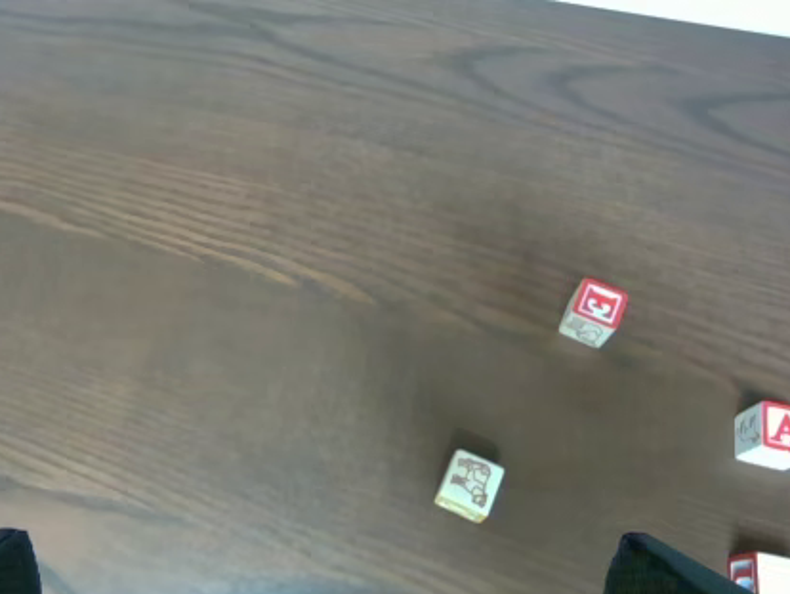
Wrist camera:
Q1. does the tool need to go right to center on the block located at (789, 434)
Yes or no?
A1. yes

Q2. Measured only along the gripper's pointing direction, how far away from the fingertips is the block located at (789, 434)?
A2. 23.3 cm

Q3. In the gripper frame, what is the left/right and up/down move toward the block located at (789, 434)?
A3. right by 28.0 cm; down by 13.6 cm

